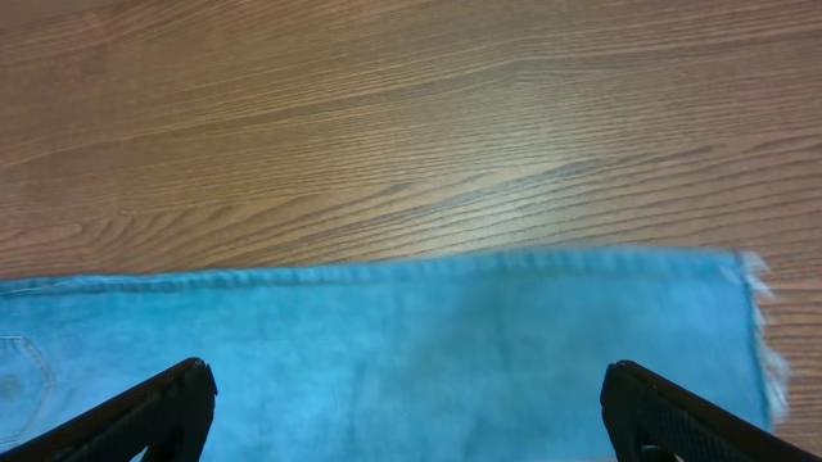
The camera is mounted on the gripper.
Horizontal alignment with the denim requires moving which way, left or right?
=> right
